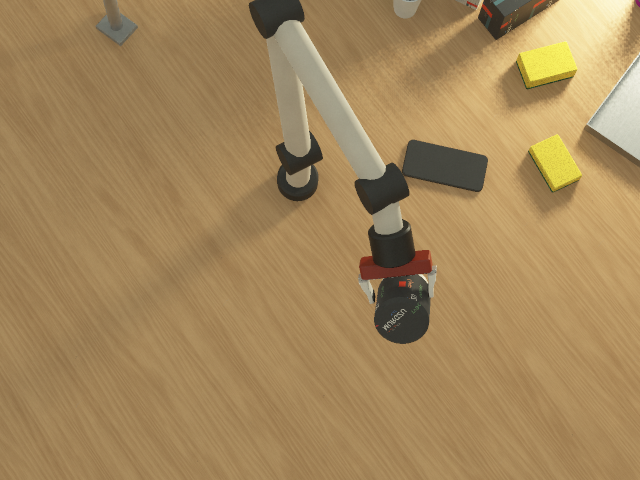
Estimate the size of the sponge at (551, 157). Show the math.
Physical size ~ 10.1 cm
Opposite edges: (542, 141), (567, 185)
Size in pixels = sqrt((567 - 542)**2 + (185 - 141)**2) = 51 px
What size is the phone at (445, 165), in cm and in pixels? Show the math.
Physical size ~ 15.6 cm
Opposite edges: (405, 157), (484, 174)
Size in pixels = sqrt((484 - 405)**2 + (174 - 157)**2) = 81 px
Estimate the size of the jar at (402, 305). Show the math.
Physical size ~ 11.0 cm
Opposite edges: (402, 276), (402, 343)
Size in pixels = 343 - 276 = 67 px
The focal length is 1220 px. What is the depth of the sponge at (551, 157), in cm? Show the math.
Depth = focal length * physical size / size in pixels = 1220 * 10.1 / 51 = 241.6 cm
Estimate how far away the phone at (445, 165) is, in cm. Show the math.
Depth = focal length * physical size / size in pixels = 1220 * 15.6 / 81 = 235.0 cm
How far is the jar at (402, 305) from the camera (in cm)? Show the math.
Depth = focal length * physical size / size in pixels = 1220 * 11.0 / 67 = 200.3 cm
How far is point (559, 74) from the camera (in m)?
2.429
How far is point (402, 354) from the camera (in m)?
2.278
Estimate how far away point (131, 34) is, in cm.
245.5
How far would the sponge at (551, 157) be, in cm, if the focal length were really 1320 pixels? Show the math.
Depth = focal length * physical size / size in pixels = 1320 * 10.1 / 51 = 261.4 cm
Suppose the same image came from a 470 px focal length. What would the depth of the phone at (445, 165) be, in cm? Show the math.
Depth = focal length * physical size / size in pixels = 470 * 15.6 / 81 = 90.5 cm
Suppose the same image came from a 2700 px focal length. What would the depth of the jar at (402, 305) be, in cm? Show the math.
Depth = focal length * physical size / size in pixels = 2700 * 11.0 / 67 = 443.3 cm
